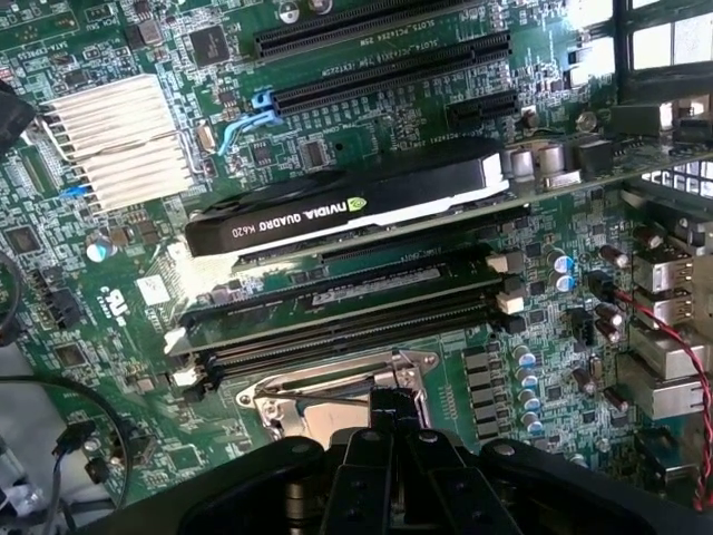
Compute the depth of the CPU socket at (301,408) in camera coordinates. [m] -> Looks like 0.218 m.
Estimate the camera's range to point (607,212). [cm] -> That's 18.9 cm.
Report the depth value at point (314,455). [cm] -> 9.9 cm from the camera.
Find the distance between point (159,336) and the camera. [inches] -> It's roughly 8.2 in from the lens.
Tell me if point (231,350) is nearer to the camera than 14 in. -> Yes
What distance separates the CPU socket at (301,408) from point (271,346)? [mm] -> It's about 38 mm.
